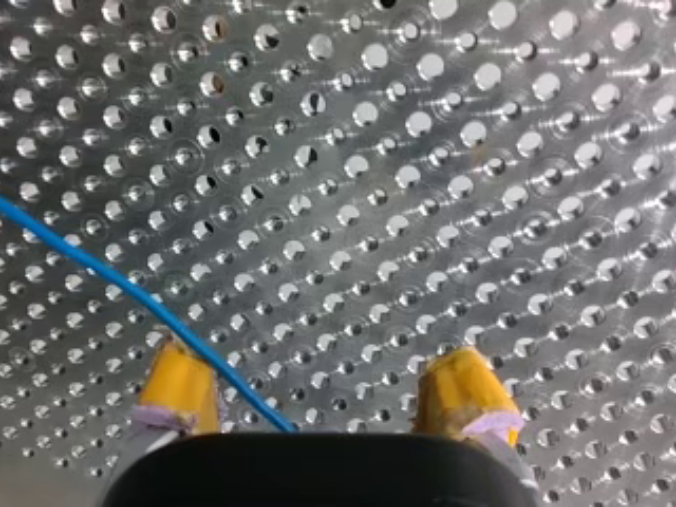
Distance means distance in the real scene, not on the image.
point (203, 208) distance from point (136, 144): 38 mm.
sensor-to-point (104, 43) distance: 246 mm.
point (389, 256) depth value: 257 mm.
more distant: point (480, 24) or point (136, 144): Point (136, 144).
point (241, 372) observed depth: 291 mm.
